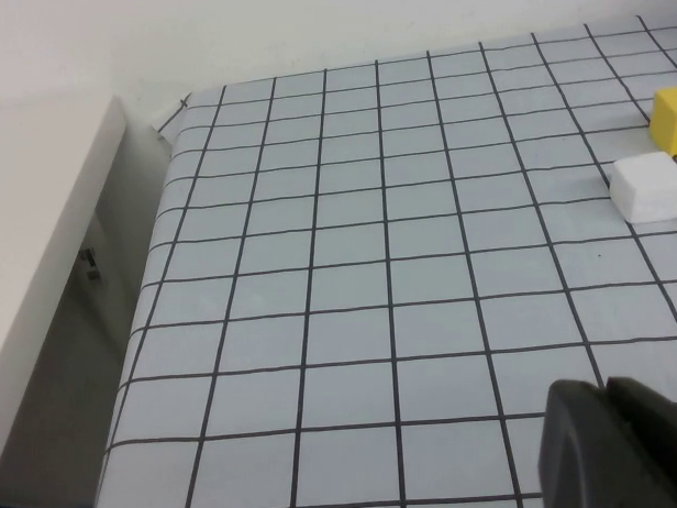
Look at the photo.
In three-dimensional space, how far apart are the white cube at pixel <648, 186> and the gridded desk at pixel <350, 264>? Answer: Around 17.8 cm
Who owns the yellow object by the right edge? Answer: I can't tell from the photo who owns it.
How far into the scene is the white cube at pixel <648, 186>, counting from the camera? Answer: Around 38.6 cm
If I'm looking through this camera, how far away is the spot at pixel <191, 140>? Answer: Around 56.3 cm
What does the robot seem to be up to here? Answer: It may be about to pick up or move blocks on a table, though nothing is clearly being handled yet.
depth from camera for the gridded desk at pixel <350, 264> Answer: Around 40.9 cm
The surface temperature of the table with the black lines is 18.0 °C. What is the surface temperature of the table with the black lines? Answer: 18.0 °C
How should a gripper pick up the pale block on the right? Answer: Gently, by its opposite sides
